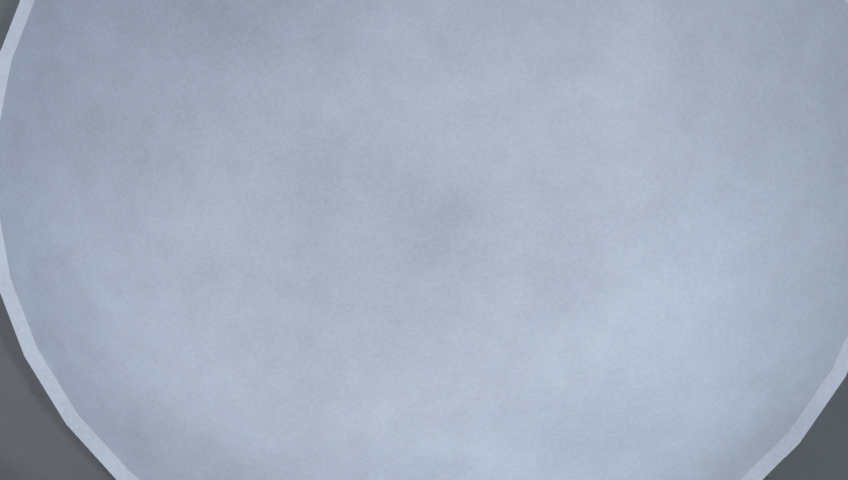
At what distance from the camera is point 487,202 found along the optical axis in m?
0.443

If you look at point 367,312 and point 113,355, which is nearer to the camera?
point 113,355

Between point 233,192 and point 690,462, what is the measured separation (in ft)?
0.410

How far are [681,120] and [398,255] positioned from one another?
7.3 cm

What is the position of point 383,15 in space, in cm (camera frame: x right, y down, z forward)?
(-1.0, -5.4, 45.4)

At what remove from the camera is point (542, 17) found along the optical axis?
45.2 cm

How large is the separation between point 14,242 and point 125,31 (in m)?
0.063

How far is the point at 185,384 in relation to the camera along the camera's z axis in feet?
1.362

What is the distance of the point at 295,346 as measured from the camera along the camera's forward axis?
17.00 inches

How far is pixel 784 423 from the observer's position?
0.380 meters

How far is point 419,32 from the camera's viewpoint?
1.488 feet

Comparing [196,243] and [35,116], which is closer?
[35,116]

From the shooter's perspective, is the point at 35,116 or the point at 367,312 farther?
the point at 367,312

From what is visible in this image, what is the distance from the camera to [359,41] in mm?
453

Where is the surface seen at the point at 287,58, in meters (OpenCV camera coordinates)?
(-0.033, -0.043, 0.450)

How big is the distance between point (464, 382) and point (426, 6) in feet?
0.304

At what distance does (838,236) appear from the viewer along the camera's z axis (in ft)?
1.320

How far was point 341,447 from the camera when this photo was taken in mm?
419

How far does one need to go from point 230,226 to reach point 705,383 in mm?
116

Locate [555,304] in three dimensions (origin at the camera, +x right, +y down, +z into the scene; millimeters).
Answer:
(30, 15, 435)

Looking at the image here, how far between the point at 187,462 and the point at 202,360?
32 mm
